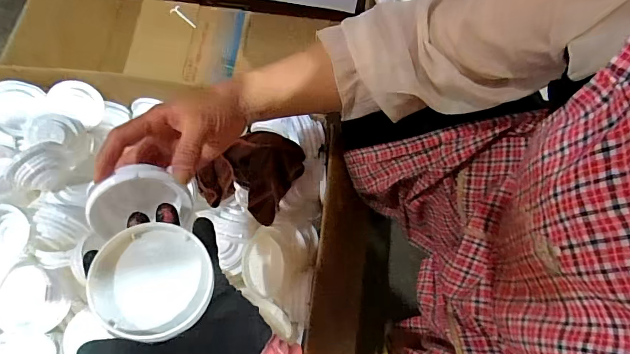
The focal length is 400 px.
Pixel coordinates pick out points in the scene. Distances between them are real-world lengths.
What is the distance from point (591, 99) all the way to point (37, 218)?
628 mm

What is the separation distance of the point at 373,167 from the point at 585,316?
320 millimetres

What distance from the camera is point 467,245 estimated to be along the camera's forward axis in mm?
457

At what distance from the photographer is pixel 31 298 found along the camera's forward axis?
496 millimetres

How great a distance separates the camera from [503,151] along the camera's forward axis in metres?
0.488

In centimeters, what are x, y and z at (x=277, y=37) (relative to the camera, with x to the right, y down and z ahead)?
(-10.3, -37.7, 107.6)

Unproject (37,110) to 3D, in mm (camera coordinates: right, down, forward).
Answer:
(-445, -107, 639)

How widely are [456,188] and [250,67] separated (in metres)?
0.707

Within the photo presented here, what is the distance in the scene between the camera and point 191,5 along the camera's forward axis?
1.087 m

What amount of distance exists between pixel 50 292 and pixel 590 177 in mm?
568

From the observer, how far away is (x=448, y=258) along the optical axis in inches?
19.23

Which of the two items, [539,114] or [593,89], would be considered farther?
[539,114]

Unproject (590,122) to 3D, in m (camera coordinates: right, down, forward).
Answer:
(0.181, -0.035, 0.261)

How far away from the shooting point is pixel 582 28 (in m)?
0.252

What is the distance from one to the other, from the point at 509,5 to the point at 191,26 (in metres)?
0.954

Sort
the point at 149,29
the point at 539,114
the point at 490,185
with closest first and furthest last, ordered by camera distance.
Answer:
the point at 539,114
the point at 490,185
the point at 149,29

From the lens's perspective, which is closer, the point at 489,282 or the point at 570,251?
the point at 570,251

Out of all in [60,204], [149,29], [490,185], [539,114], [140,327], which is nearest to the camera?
[140,327]

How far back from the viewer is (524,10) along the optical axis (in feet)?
0.969

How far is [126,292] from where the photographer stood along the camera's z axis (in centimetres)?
30.5

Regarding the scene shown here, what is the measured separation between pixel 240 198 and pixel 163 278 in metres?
0.259

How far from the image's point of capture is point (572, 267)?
0.264 metres

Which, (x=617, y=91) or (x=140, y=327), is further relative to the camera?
(x=140, y=327)
